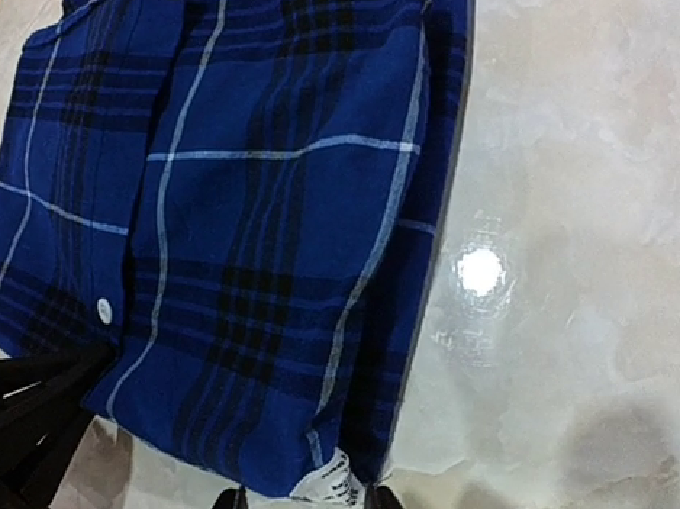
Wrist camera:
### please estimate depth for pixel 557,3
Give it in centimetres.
About 17.5 centimetres

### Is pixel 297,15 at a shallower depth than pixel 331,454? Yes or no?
No

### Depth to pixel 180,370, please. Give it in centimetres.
About 18.3 centimetres

